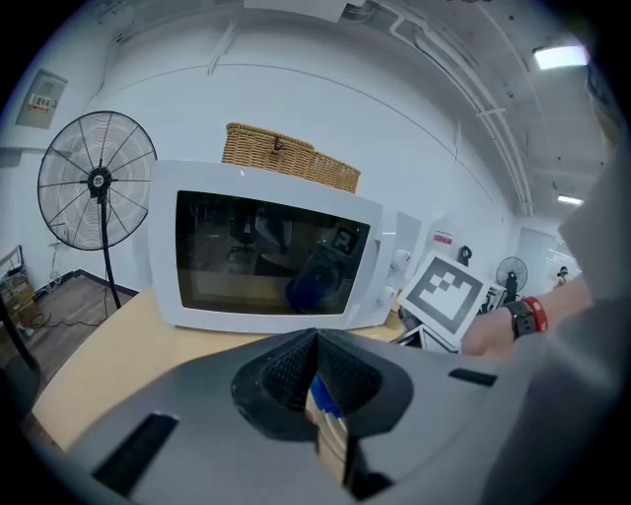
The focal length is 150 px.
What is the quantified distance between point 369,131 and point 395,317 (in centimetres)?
139.8

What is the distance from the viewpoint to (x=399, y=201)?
1.216 m

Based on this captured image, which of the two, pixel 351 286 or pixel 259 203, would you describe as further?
pixel 351 286

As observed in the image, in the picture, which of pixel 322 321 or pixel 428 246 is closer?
pixel 322 321

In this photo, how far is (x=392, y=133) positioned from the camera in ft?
3.437

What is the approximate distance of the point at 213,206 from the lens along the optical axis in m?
0.153

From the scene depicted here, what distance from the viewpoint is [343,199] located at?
194 mm

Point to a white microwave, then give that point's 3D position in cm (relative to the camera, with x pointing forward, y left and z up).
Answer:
[266, 256], at (19.3, 6.6, -0.2)

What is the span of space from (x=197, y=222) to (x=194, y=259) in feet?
0.163

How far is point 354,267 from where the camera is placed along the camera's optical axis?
23.9cm

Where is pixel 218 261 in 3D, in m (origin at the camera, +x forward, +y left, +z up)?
(0.175, 0.127, -0.009)

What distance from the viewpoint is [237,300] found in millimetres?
198

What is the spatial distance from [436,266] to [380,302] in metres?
0.181

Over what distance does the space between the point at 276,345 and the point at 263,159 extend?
0.949ft

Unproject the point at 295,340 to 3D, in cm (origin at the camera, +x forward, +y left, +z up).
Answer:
(8.6, 1.3, -5.4)

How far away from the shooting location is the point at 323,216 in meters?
0.196

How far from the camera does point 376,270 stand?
0.734 feet

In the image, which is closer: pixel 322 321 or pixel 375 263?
pixel 375 263
